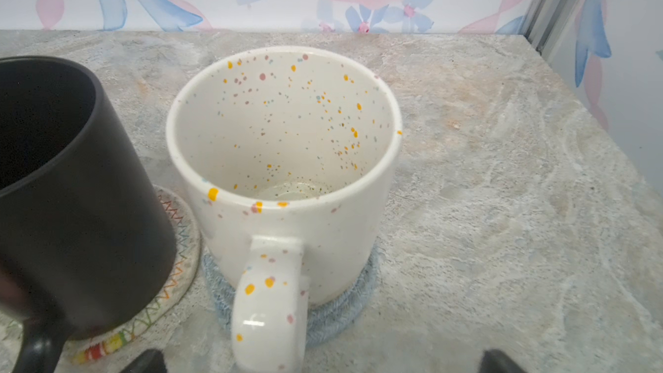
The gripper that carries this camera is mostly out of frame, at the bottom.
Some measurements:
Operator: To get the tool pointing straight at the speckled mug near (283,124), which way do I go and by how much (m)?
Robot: 0.025 metres left and 0.032 metres up
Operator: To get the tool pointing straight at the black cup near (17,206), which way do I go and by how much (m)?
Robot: 0.099 metres left and 0.034 metres up
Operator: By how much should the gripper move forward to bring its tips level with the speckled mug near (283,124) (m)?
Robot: 0.110 metres
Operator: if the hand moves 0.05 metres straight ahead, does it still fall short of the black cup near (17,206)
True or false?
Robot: false
